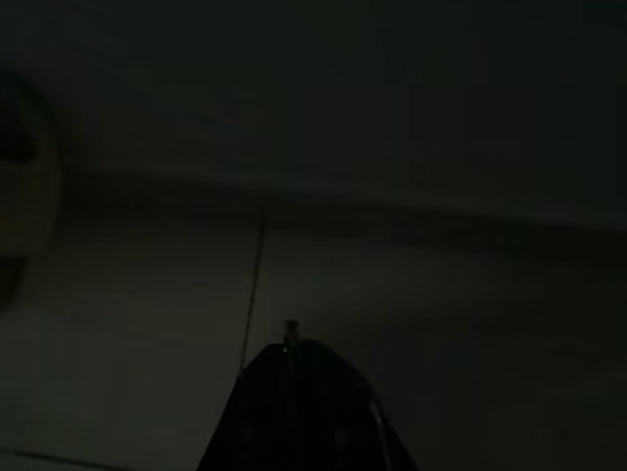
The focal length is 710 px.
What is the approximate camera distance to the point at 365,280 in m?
0.798

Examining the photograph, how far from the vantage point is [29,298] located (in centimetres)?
73.5

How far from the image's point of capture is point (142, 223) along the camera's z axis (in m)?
0.784

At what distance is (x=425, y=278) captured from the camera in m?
0.812

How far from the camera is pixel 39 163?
23.69 inches

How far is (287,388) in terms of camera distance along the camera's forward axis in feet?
0.294

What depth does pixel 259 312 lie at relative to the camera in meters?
0.773

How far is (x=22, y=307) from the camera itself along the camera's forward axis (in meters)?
0.731

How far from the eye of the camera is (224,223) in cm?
79.0
